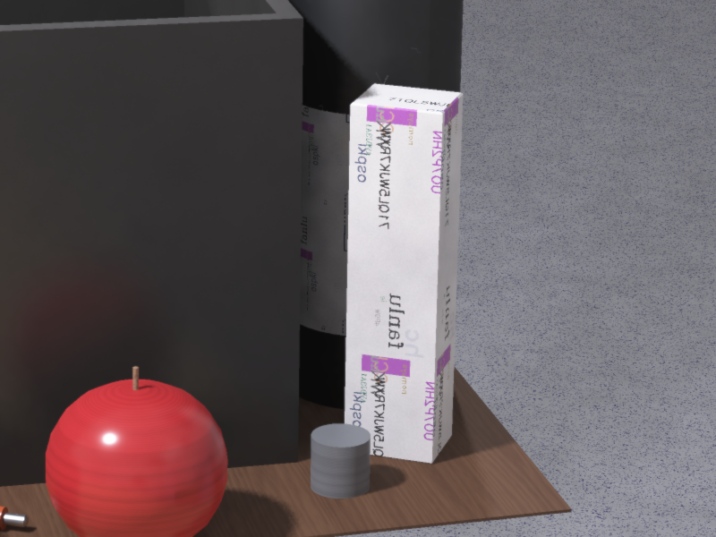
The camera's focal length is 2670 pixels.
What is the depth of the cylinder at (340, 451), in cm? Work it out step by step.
Physical size ≈ 3.6 cm
Edges: (340, 423), (340, 498)
Size in pixels = 498 − 423 = 75 px
Depth = focal length × physical size / size in pixels = 2670 × 3.6 / 75 = 128.2 cm
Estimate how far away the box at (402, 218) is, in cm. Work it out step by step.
Physical size ≈ 18.0 cm
Edges: (394, 458), (407, 87)
Size in pixels = √((407 − 394)² + (458 − 87)²) = 371 px
Depth = focal length × physical size / size in pixels = 2670 × 18.0 / 371 = 129.5 cm
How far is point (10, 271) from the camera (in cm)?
121.7
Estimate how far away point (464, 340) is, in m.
3.76
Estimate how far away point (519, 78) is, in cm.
503.8
